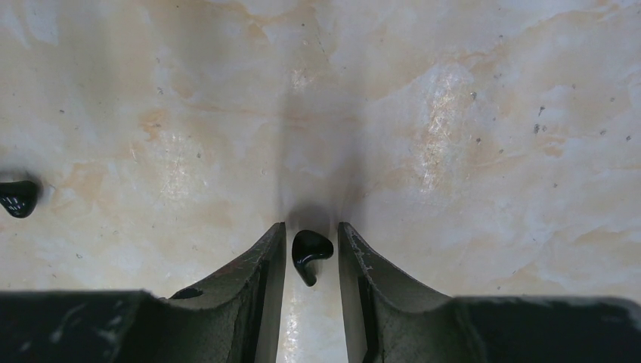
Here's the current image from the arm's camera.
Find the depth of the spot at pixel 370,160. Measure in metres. 0.138
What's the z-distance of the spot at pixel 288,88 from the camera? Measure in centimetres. 13.1
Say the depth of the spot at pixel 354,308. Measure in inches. 3.6
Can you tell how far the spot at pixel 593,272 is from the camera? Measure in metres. 0.148
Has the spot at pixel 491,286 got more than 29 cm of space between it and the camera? no
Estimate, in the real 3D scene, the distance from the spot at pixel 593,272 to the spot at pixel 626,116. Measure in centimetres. 7.2
